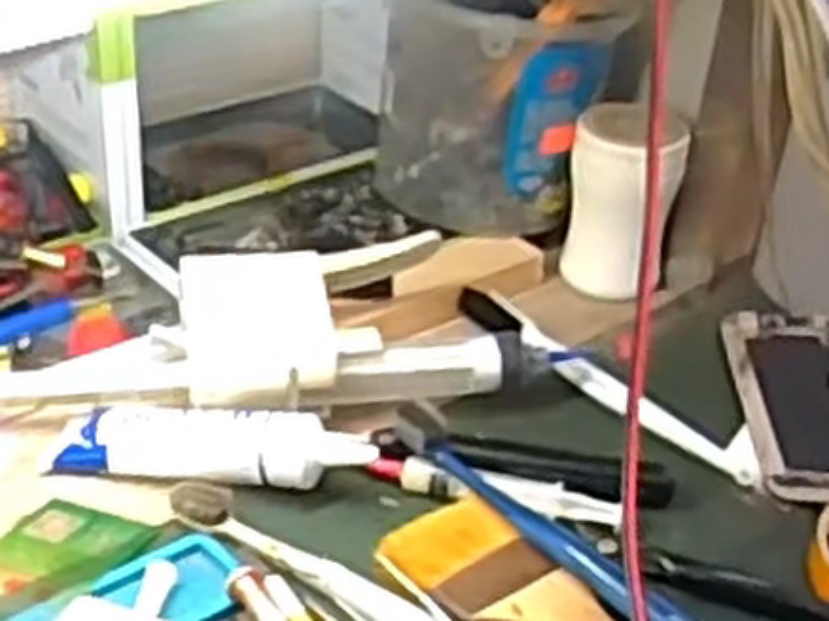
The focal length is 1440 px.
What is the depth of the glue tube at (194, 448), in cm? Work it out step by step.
Edges: (64, 437), (380, 457)
Physical span ≈ 12.8 cm
Apparent span = √((380 − 64)² + (457 − 437)²) = 317 px
Depth = focal length × physical span ÷ apparent span = 1440 × 12.8 ÷ 317 = 58.1 cm
